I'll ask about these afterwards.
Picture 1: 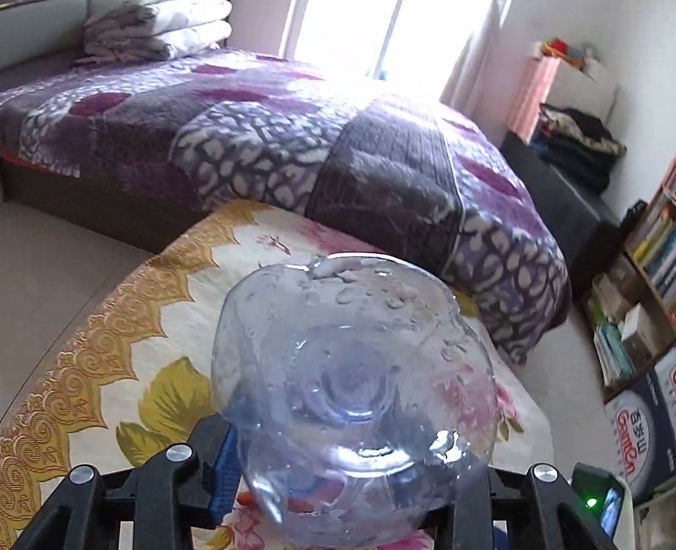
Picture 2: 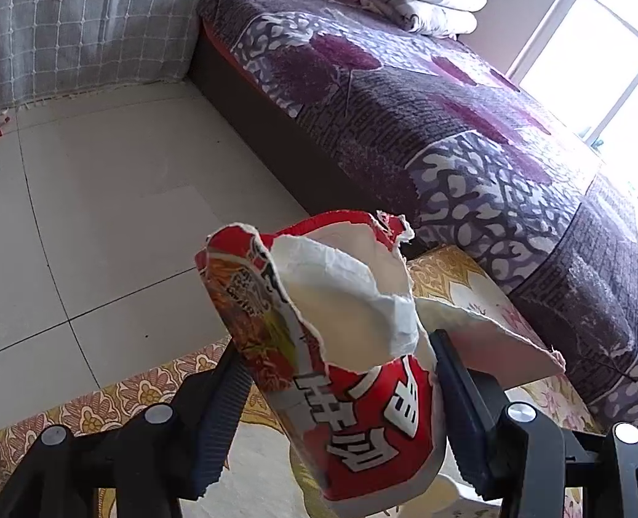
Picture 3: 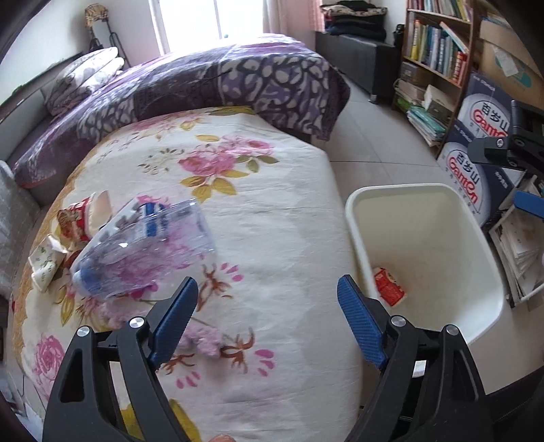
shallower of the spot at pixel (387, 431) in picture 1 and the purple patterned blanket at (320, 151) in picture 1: The spot at pixel (387, 431) in picture 1.
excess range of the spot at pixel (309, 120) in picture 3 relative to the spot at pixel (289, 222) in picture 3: 22 centimeters.
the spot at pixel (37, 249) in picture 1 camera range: 66 centimeters.
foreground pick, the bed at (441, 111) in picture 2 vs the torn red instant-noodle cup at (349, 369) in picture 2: The torn red instant-noodle cup.
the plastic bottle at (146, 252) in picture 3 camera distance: 21 centimeters.
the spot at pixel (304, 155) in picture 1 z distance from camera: 57 centimeters.
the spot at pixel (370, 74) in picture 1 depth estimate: 225 centimeters.
